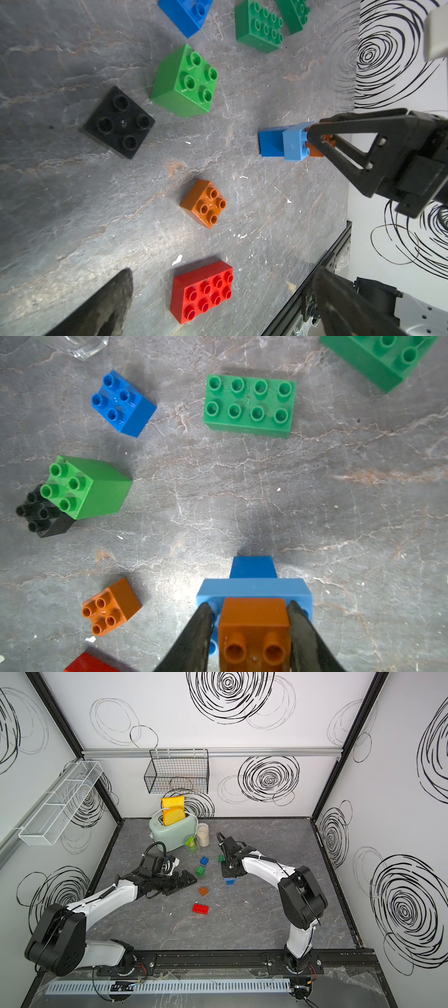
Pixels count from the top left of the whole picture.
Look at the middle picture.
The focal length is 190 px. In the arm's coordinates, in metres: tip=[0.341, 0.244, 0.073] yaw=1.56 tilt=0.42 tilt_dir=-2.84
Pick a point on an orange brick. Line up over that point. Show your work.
Orange brick: pixel (254, 623)
Spot straight below the gripper: (250, 610)
Gap right in the picture ≈ 0.004 m
Gap up in the picture ≈ 0.003 m
Picture right, in the arm's axes = (cos(yaw), sin(yaw)) = (cos(1.56), sin(1.56)) = (0.011, 1.000)
Picture up, in the arm's axes = (-sin(yaw), cos(yaw)) = (-1.000, 0.011)
Move = gap right * picture right + gap up * picture up = 0.004 * (0.011, 1.000) + 0.003 * (-1.000, 0.011) = (-0.003, 0.004) m
Goal = tip + move = (0.341, 0.244) + (-0.003, 0.004) = (0.338, 0.248) m
Length of the move = sqrt((-0.003)^2 + 0.004^2) = 0.005 m
Lined up before moving (within 0.02 m)? 0.005 < 0.02, so yes
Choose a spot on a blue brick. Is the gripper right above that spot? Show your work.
Blue brick: pixel (253, 567)
Spot straight below the gripper: (250, 610)
Gap right in the picture ≈ -0.004 m
Gap up in the picture ≈ 0.002 m
Picture right, in the arm's axes = (cos(yaw), sin(yaw)) = (cos(1.56), sin(1.56)) = (0.011, 1.000)
Picture up, in the arm's axes = (-sin(yaw), cos(yaw)) = (-1.000, 0.011)
Move = gap right * picture right + gap up * picture up = -0.004 * (0.011, 1.000) + 0.002 * (-1.000, 0.011) = (-0.002, -0.004) m
Goal = tip + move = (0.341, 0.244) + (-0.002, -0.004) = (0.339, 0.240) m
Length of the move = sqrt((-0.002)^2 + (-0.004)^2) = 0.004 m
Lined up (within 0.02 m)? 0.004 < 0.02, so yes
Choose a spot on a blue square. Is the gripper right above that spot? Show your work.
Blue square: pixel (122, 402)
Spot straight below the gripper: (250, 610)
Gap right in the picture ≈ -0.105 m
Gap up in the picture ≈ 0.119 m
Picture right, in the arm's axes = (cos(yaw), sin(yaw)) = (cos(1.56), sin(1.56)) = (0.011, 1.000)
Picture up, in the arm's axes = (-sin(yaw), cos(yaw)) = (-1.000, 0.011)
Move = gap right * picture right + gap up * picture up = -0.105 * (0.011, 1.000) + 0.119 * (-1.000, 0.011) = (-0.120, -0.104) m
Goal = tip + move = (0.341, 0.244) + (-0.120, -0.104) = (0.221, 0.140) m
Length of the move = sqrt((-0.120)^2 + (-0.104)^2) = 0.159 m
Lined up (within 0.02 m)? 0.159 >= 0.02, so no
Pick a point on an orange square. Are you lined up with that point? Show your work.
Orange square: pixel (111, 607)
Spot straight below the gripper: (250, 610)
Gap right in the picture ≈ -0.124 m
Gap up in the picture ≈ -0.036 m
Picture right, in the arm's axes = (cos(yaw), sin(yaw)) = (cos(1.56), sin(1.56)) = (0.011, 1.000)
Picture up, in the arm's axes = (-sin(yaw), cos(yaw)) = (-1.000, 0.011)
Move = gap right * picture right + gap up * picture up = -0.124 * (0.011, 1.000) + (-0.036) * (-1.000, 0.011) = (0.035, -0.124) m
Goal = tip + move = (0.341, 0.244) + (0.035, -0.124) = (0.376, 0.120) m
Length of the move = sqrt(0.035^2 + (-0.124)^2) = 0.129 m
Lined up (within 0.02 m)? 0.129 >= 0.02, so no
